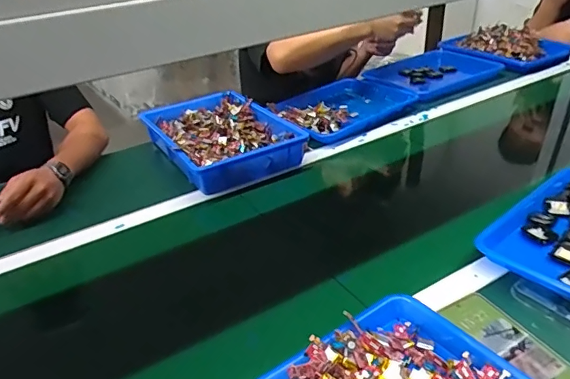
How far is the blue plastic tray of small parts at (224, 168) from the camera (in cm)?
102.1
